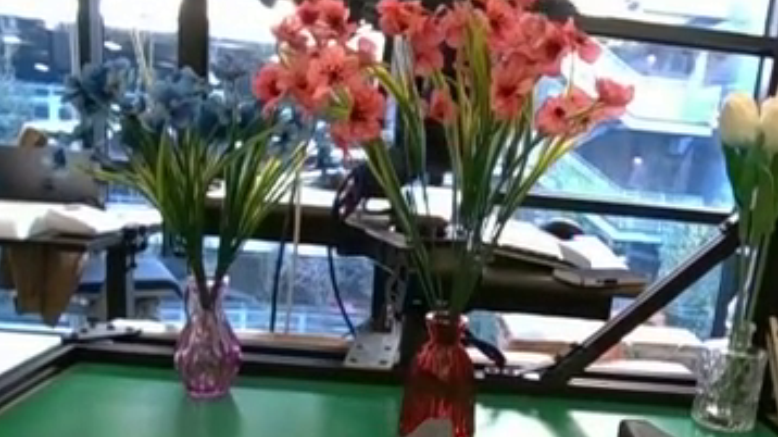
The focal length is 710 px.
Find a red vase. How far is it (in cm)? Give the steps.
Position in the image: (440, 381)
Endpoints: (406, 375), (475, 381)
Span in pixels = √((475 − 406)² + (381 − 375)²) = 69 px
True span ≈ 6.0 cm
Depth = focal length × true span ÷ span in pixels = 710 × 6.0 ÷ 69 = 61.7 cm
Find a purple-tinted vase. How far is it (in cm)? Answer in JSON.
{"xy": [205, 342], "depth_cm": 65.6}
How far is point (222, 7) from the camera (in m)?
1.100
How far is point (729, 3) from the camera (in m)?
3.437
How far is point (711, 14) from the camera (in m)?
3.449
